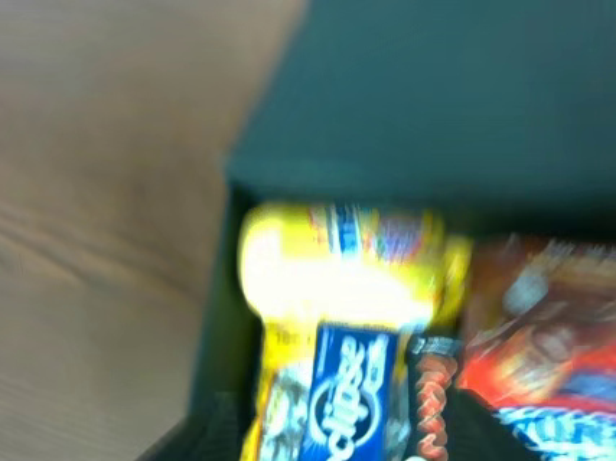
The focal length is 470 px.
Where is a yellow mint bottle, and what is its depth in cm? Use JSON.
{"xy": [351, 265], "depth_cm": 20.7}
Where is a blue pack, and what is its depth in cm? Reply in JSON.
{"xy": [342, 455], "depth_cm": 20.2}
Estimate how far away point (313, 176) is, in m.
0.211
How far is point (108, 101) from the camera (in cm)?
33.8
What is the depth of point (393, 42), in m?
0.280
